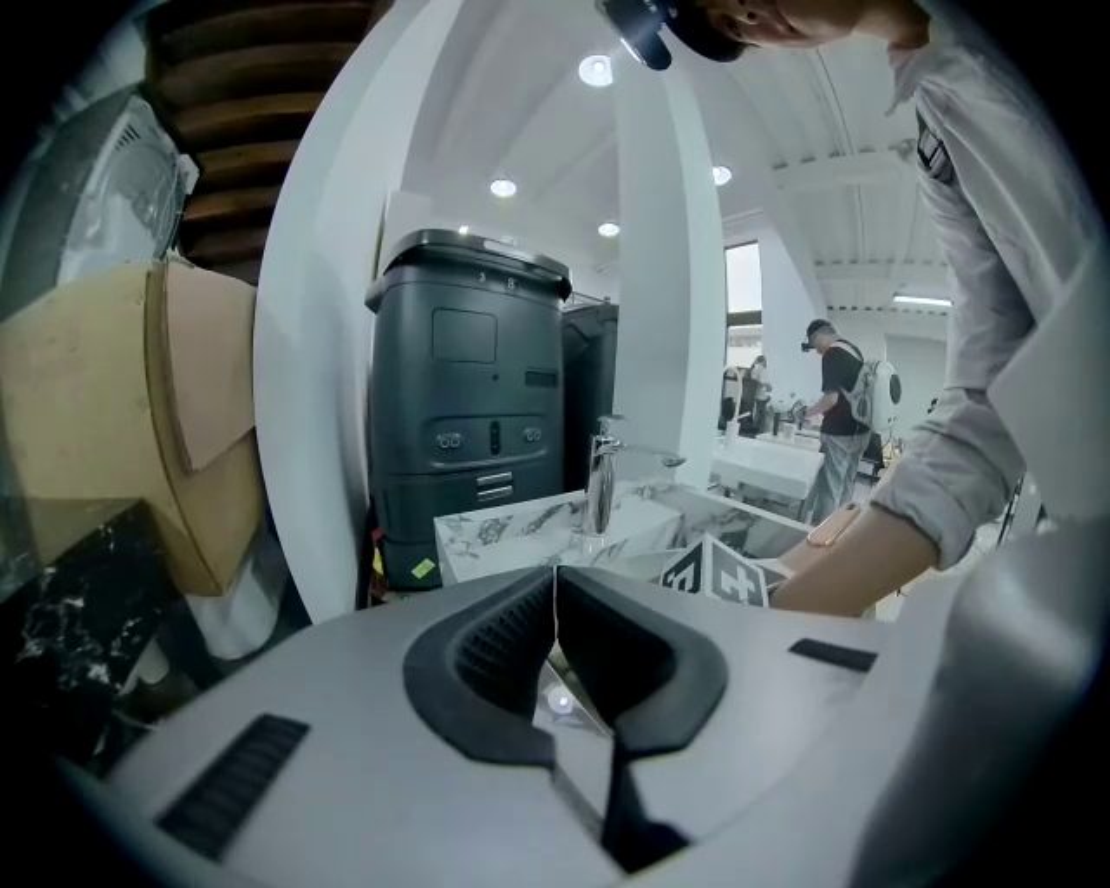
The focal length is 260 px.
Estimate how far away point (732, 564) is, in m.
0.169
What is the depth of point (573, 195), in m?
3.546
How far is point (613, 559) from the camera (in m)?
0.363
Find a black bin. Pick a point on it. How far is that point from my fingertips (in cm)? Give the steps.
Where the fingertips would meet: pixel (573, 559), depth ≈ 11.0 cm
Black bin: pixel (470, 401), depth ≈ 62.6 cm
Ahead = object depth - fingertip depth = 62.6 - 11.0 = 51.6 cm
Right of the fingertips ≈ -21.6 cm
Down from the fingertips ≈ -14.5 cm
Straight-line distance = √(ahead² + right² + down²) = √(51.6² + (-21.6)² + (-14.5)²) = 57.8 cm
